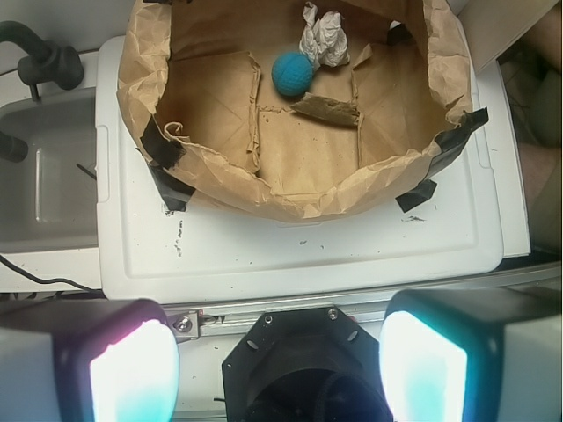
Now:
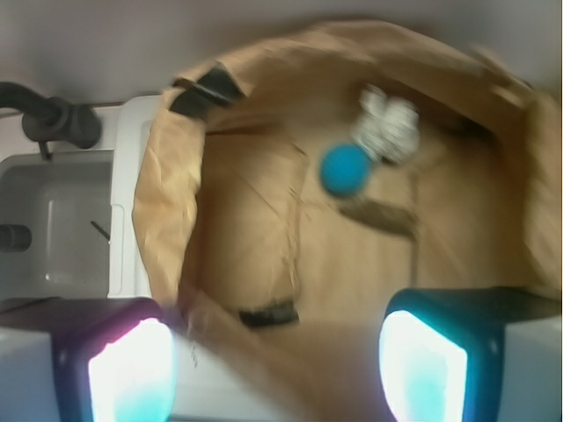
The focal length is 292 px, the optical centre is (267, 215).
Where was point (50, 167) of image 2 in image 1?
[40, 110]
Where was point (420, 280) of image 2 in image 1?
[364, 162]
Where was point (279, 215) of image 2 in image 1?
[242, 120]
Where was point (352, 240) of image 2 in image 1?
[305, 135]
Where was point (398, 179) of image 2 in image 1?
[339, 84]
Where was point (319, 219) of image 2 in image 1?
[276, 120]
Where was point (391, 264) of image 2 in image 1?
[340, 152]
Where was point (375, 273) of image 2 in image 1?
[326, 161]
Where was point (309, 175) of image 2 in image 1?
[264, 85]
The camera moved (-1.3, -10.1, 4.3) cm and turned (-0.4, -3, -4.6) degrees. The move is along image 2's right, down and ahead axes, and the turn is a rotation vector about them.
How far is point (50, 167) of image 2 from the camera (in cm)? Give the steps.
In image 1: (40, 110)
Lens distortion: too large to triangulate
Depth by eye ≈ 31.4 cm
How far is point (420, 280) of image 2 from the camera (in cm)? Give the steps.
In image 1: (364, 162)
Lens distortion: small
Without the rotation = (364, 162) rotated by (0.4, 3, 4.6) degrees = (386, 168)
Parallax in y = 168 − 280 = -112 px
Pixels from centre = 168 − 215 = -47 px
Depth = (focal length × move down − pixels from centre × move ahead) ÷ parallax = (292 × (-10.1) − (-47) × 4.3) ÷ (-112) = (-2949.2 − (-202.1)) ÷ (-112) = -2747.1 ÷ (-112) = 24.5 cm
